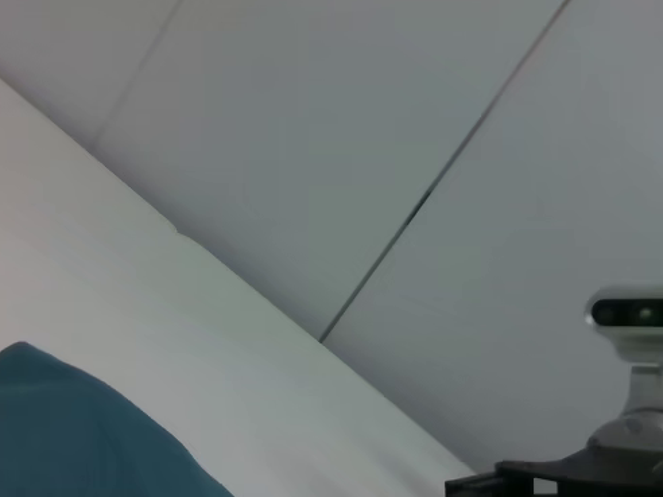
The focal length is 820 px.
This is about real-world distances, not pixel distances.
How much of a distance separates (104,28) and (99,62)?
41 mm

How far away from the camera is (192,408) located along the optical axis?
52.3 cm

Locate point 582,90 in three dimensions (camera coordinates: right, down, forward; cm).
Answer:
(24.7, -15.5, 83.1)

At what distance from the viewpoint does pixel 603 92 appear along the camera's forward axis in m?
0.825

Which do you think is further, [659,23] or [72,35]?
[72,35]

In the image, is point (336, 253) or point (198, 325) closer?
point (198, 325)

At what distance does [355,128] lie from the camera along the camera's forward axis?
2.957 feet

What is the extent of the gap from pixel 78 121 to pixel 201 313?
41.4cm

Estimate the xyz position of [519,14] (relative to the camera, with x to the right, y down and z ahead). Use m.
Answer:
(0.189, -0.237, 0.850)

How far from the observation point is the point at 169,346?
594mm

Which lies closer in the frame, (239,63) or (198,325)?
(198,325)

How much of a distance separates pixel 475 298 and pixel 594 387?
0.474ft

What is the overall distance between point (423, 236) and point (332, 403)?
0.238 metres

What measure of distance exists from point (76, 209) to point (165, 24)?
32.2 centimetres

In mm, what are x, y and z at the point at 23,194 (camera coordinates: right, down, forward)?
(-261, -46, 692)

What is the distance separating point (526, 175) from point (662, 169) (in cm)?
12.5

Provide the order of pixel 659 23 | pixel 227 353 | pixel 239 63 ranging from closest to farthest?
pixel 227 353 < pixel 659 23 < pixel 239 63

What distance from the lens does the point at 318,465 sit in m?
0.575

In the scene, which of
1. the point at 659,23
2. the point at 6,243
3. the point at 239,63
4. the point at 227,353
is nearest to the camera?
the point at 6,243

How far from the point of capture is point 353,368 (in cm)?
89.0

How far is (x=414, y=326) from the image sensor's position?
2.878 feet

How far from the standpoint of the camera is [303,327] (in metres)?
0.908

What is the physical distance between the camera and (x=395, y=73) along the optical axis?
2.913 ft
